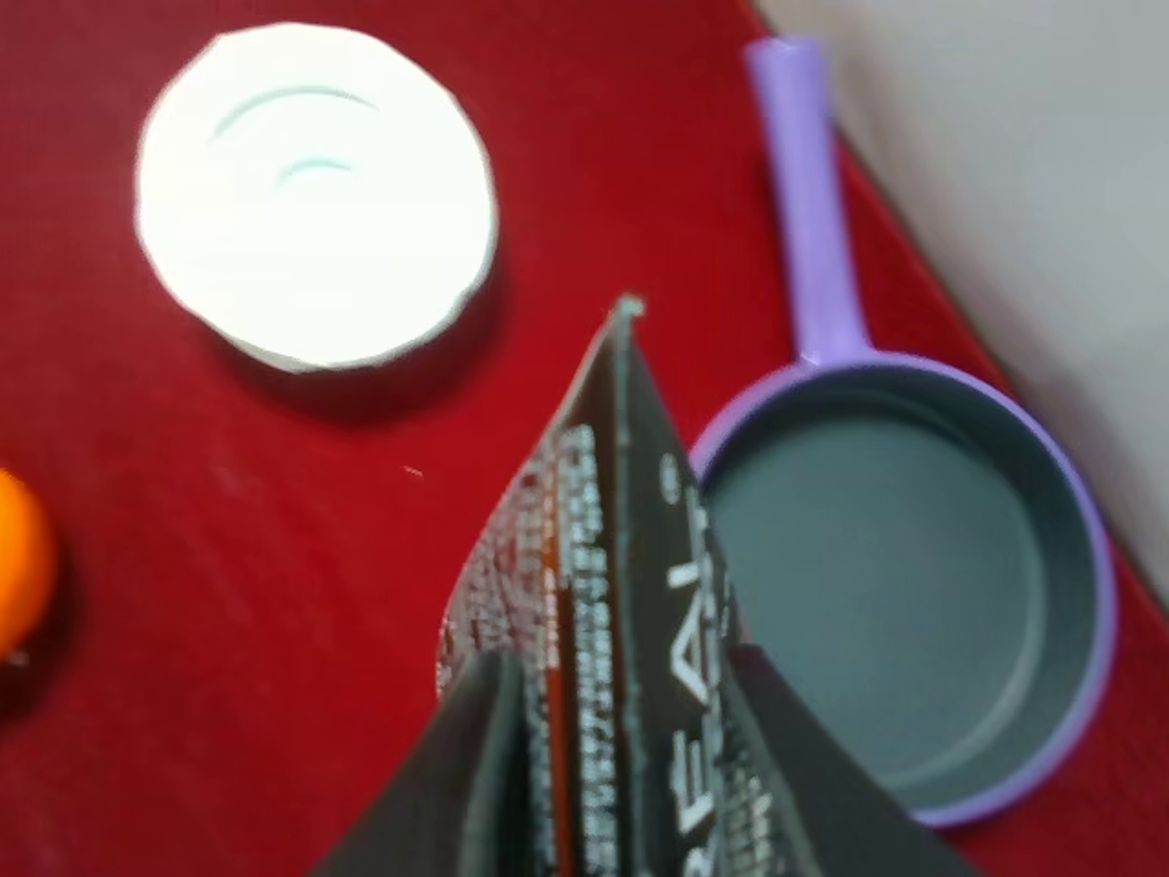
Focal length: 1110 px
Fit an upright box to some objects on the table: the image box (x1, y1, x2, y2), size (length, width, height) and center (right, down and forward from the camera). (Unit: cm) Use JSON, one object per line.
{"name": "white bowl", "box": [135, 24, 497, 371], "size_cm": [10.8, 10.0, 3.9], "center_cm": [-8.4, -7.3, 36.0]}

